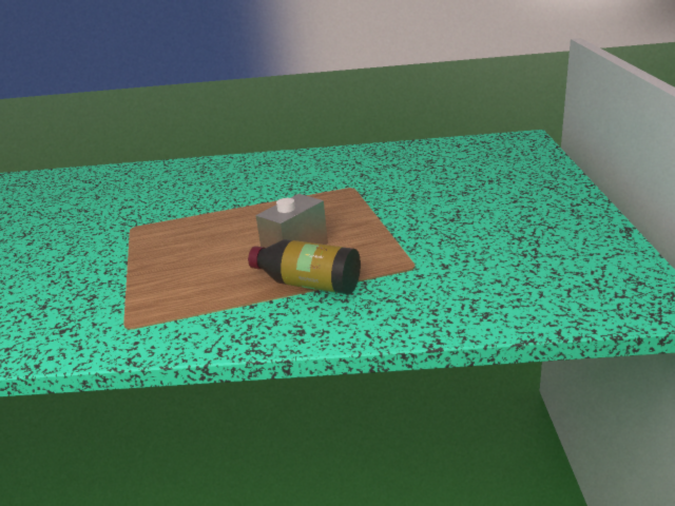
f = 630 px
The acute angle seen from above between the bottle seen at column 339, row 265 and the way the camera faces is 64°.
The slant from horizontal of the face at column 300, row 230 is 90°.
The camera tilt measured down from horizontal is 28°.
